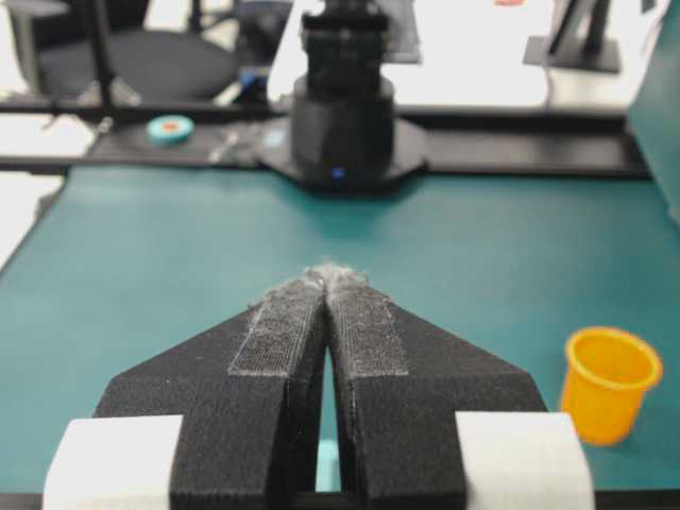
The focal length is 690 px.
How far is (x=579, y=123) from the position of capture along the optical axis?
0.997 m

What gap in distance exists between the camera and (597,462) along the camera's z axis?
0.478m

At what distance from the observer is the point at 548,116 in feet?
3.272

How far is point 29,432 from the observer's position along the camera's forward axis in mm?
503

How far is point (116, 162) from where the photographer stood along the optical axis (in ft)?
2.924

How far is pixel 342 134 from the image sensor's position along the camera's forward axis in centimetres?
80.6

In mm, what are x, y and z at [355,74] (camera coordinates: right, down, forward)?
(22, -212, 772)

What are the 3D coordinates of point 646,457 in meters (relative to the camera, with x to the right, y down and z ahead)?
(0.217, 0.135, 0.482)

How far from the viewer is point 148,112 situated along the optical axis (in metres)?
1.054

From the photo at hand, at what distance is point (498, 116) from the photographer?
1.006m

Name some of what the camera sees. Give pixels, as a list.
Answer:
- cup (608,384)
